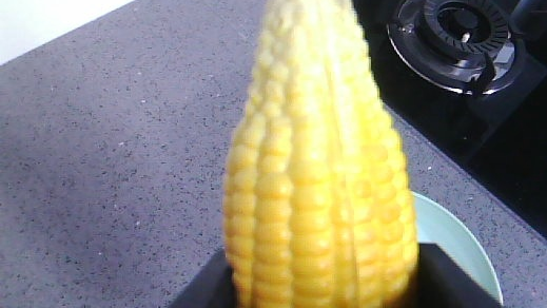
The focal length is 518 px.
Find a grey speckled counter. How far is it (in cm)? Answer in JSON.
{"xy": [106, 163], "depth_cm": 47.4}
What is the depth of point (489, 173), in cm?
55.6
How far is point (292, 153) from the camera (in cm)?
9.7
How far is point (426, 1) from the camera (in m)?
0.630
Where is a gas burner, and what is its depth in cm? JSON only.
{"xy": [454, 31], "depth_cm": 62.1}
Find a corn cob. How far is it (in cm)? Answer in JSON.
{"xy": [317, 238], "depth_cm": 9.6}
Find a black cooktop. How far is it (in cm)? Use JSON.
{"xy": [527, 142], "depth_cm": 59.1}
